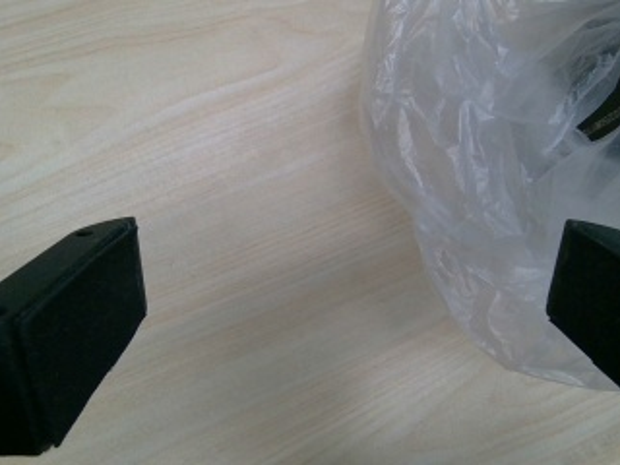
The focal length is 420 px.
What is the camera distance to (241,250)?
0.540 feet

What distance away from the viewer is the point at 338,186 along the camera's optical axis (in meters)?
0.172

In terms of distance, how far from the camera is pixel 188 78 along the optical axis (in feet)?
0.583

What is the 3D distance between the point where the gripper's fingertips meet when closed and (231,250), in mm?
68

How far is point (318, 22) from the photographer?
0.613 feet

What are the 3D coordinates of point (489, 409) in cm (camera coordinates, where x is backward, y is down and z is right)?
(-15.8, 6.8, 6.8)

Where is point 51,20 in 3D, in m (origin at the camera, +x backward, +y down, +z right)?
(-0.179, -0.090, -0.110)

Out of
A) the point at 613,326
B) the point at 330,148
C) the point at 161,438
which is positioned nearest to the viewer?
the point at 613,326

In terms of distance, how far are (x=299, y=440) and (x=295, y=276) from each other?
0.060 m

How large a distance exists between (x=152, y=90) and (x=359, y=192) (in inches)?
3.79

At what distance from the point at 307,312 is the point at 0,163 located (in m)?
0.134

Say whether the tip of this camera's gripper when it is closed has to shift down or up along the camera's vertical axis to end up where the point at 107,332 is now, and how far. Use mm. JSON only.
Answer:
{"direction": "down", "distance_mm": 17}

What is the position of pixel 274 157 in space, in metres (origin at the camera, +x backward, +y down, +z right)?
(-0.173, -0.031, -0.015)

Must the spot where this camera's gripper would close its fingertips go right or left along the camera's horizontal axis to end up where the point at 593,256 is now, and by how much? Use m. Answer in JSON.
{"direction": "right", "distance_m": 0.044}

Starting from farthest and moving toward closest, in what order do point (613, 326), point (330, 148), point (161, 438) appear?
point (330, 148)
point (161, 438)
point (613, 326)

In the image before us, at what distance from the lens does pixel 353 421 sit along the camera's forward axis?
0.507 ft

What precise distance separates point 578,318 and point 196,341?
0.123m

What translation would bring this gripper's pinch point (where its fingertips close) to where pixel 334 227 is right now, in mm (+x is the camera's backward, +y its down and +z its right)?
(-57, -4, -2)

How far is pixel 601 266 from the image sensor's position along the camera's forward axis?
78 millimetres

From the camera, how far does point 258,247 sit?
165 millimetres

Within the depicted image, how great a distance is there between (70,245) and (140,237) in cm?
8.6

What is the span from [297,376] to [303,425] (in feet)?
0.056

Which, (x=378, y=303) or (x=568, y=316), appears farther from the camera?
(x=378, y=303)

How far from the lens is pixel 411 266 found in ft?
0.550

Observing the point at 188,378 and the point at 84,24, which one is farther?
the point at 84,24

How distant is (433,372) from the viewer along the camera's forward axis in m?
0.160
